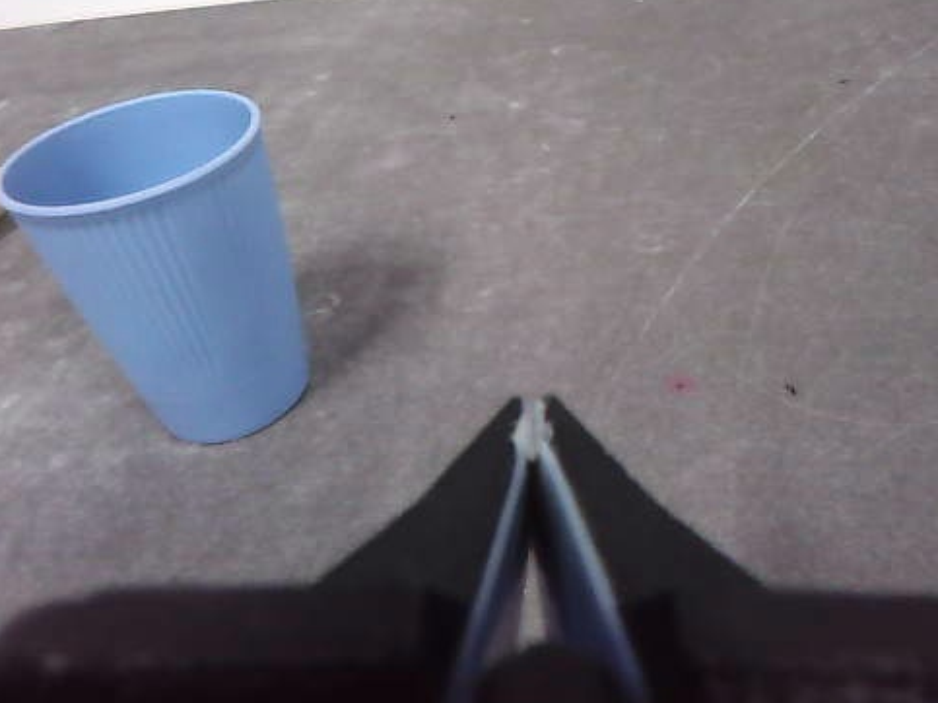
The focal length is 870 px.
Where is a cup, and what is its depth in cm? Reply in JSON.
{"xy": [144, 199], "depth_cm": 24.2}
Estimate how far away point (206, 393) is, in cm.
28.9
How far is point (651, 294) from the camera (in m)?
0.347
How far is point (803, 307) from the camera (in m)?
0.326
